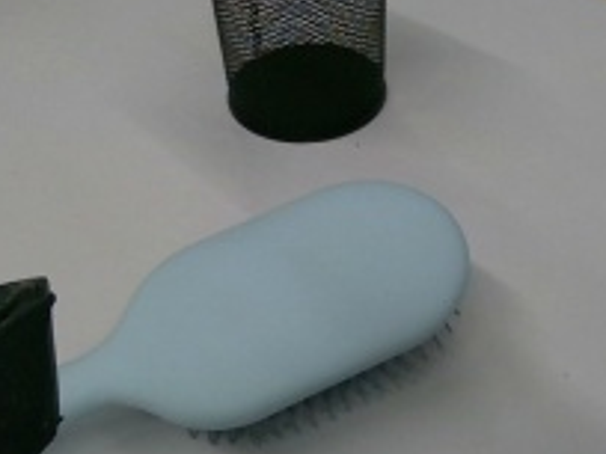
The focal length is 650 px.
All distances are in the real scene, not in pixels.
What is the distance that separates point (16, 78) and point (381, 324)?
0.286 m

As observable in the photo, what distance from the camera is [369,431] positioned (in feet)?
0.691

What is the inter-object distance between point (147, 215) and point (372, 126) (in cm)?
11.8

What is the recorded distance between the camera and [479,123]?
0.316 metres

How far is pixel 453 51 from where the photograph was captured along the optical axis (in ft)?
1.184

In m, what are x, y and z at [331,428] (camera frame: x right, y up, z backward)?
(0.009, -0.067, -0.213)

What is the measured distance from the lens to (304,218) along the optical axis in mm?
224

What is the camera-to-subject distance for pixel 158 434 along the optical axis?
0.711ft

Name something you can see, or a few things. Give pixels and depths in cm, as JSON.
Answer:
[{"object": "cup", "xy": [301, 16], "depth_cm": 27.2}]

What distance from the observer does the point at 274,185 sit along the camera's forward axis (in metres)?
0.297

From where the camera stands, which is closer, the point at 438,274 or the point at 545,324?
the point at 438,274

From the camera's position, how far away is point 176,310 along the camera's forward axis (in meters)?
0.206

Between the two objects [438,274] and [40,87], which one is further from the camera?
[40,87]

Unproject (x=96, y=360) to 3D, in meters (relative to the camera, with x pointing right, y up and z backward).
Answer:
(-0.065, -0.042, -0.202)

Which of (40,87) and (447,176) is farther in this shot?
(40,87)

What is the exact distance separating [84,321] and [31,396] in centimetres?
18.0

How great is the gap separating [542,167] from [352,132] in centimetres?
9.0

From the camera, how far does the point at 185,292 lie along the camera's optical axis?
0.691ft
